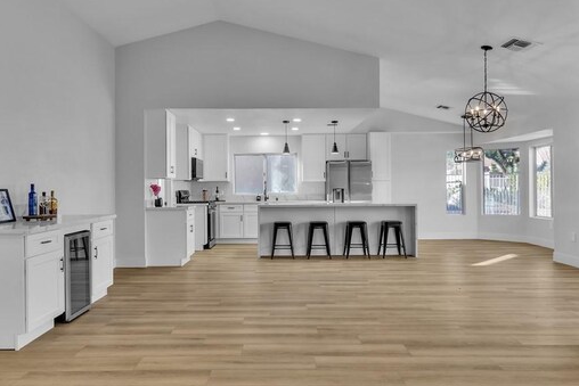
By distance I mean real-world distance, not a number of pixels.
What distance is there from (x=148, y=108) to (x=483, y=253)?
612cm

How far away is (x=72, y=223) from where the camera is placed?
3.62 meters

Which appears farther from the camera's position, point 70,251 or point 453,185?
point 453,185

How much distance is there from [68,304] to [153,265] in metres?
2.84

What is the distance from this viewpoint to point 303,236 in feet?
24.0

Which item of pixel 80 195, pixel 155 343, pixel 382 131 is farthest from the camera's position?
pixel 382 131

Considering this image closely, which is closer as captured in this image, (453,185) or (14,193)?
(14,193)

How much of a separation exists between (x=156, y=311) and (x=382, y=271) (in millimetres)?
3175

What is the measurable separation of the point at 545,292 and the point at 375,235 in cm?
290

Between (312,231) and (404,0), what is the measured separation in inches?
146

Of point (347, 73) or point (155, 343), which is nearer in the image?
point (155, 343)

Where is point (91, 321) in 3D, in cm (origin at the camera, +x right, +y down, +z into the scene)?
(-170, 111, 366)

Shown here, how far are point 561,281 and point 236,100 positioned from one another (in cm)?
483

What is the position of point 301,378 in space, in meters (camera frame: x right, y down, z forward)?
(0.07, 1.08, 2.53)

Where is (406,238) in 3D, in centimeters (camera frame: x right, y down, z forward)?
(196, 77, 741)

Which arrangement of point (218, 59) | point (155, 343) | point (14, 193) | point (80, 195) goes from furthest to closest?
point (218, 59) → point (80, 195) → point (14, 193) → point (155, 343)

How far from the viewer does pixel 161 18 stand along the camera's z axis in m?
5.85

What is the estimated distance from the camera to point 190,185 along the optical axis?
9.69 metres

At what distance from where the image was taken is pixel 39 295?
317 cm

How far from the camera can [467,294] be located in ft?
15.3

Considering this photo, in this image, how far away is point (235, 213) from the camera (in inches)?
361

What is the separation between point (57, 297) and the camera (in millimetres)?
3446

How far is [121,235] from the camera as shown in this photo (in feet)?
20.7
